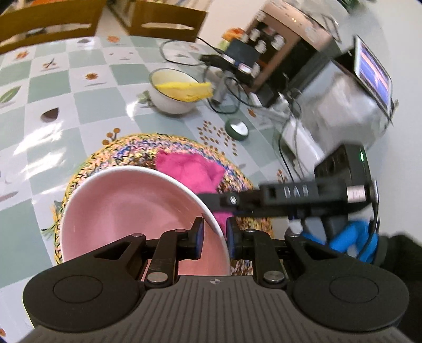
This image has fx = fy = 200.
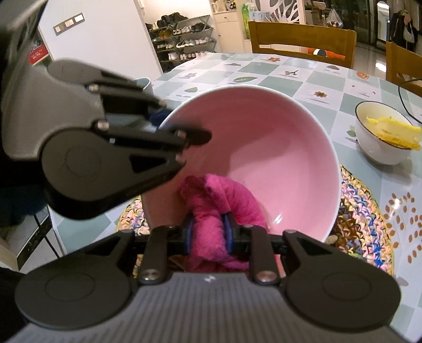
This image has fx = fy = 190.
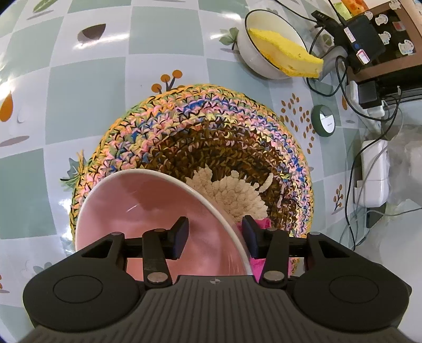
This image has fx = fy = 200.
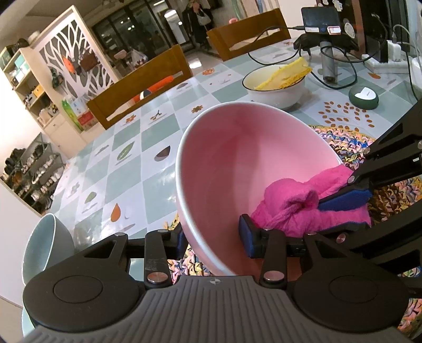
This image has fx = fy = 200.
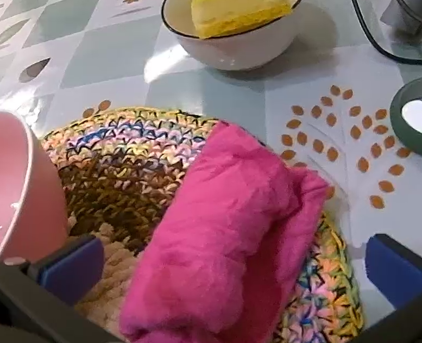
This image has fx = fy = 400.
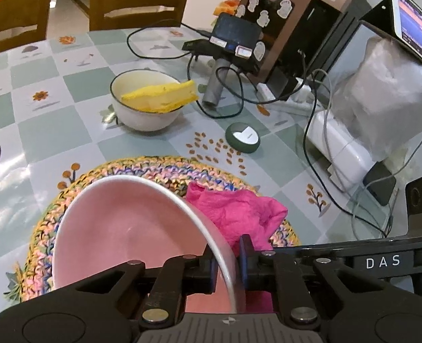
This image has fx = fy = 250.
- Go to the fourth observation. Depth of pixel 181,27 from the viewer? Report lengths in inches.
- 144.9 in
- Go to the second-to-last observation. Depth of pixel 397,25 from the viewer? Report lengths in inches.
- 10.8 in
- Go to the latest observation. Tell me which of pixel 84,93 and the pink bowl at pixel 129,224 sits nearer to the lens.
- the pink bowl at pixel 129,224
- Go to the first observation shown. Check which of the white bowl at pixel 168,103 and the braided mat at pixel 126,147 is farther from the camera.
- the white bowl
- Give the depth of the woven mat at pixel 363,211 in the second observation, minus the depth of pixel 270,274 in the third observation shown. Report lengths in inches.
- 4.6 in
